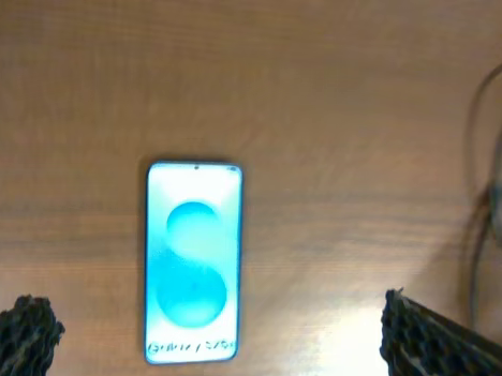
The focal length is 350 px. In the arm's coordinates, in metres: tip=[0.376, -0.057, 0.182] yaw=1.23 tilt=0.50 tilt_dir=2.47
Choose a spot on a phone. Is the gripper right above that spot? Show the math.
Phone: at (193, 226)
Spot straight below the gripper: (180, 238)
Error right in the picture ≈ 0.010 m
Error up in the picture ≈ 0.010 m
Picture right, in the arm's axes = (cos(yaw), sin(yaw)) = (cos(1.23), sin(1.23)) = (0.334, 0.942)
Picture up, in the arm's axes = (-sin(yaw), cos(yaw)) = (-0.942, 0.334)
Move = error right × picture right + error up × picture up = 0.010 × (0.334, 0.942) + 0.010 × (-0.942, 0.334) = (-0.006, 0.013) m
Goal = tip + move = (0.376, -0.057) + (-0.006, 0.013) = (0.370, -0.044) m
Distance to move = √((-0.006)² + 0.013²) = 0.014 m
Lined up (within 0.02 m)? 0.014 < 0.02, so yes
